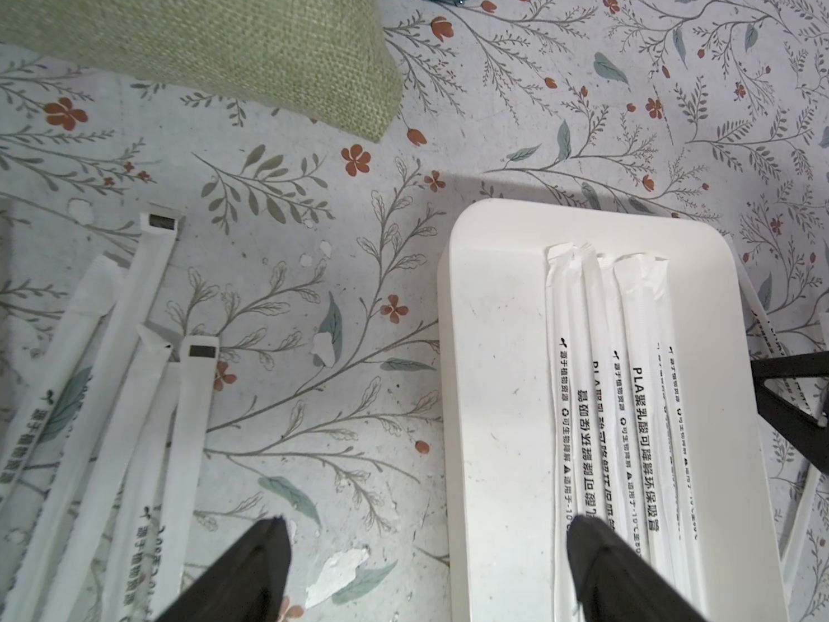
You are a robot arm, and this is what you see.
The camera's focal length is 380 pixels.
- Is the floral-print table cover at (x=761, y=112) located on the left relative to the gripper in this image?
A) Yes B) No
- B
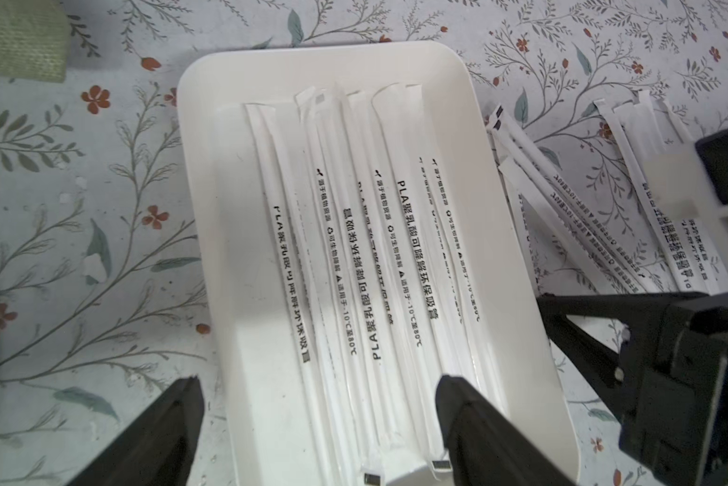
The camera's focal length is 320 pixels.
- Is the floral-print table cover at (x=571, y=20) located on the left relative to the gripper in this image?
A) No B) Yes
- A
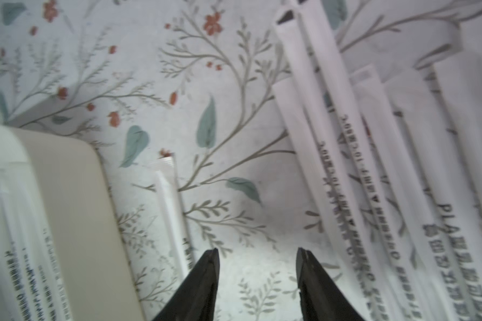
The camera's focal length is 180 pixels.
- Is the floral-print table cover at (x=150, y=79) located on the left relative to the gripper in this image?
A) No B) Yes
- B
